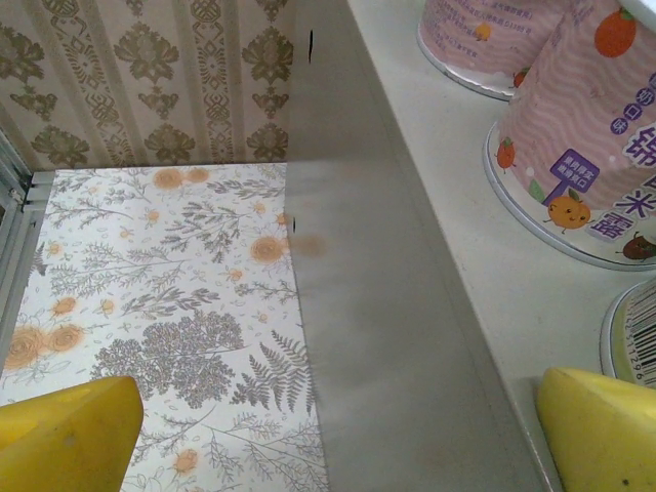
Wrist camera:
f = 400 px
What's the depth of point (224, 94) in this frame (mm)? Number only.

518

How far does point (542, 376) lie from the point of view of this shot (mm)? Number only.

94

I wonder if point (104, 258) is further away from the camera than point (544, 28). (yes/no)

Yes

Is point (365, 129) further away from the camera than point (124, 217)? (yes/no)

No

